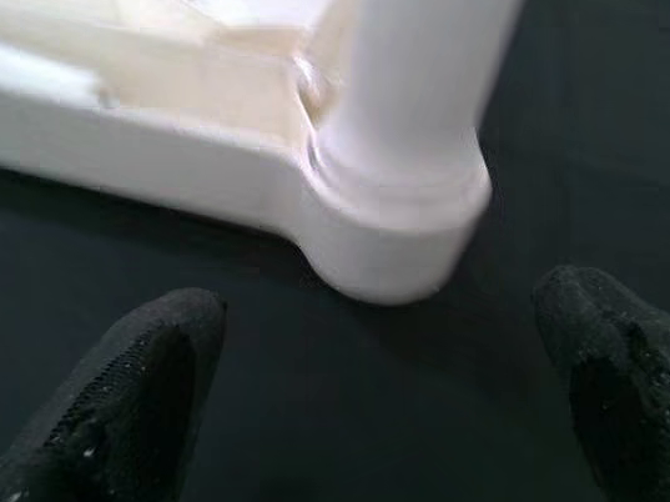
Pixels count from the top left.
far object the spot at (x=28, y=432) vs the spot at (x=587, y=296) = the spot at (x=587, y=296)
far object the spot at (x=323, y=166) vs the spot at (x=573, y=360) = the spot at (x=323, y=166)
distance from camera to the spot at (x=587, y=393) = 79 mm
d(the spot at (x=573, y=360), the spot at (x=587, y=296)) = 11 mm
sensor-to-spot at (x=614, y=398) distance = 73 mm
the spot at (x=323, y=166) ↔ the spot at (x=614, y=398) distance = 95 mm
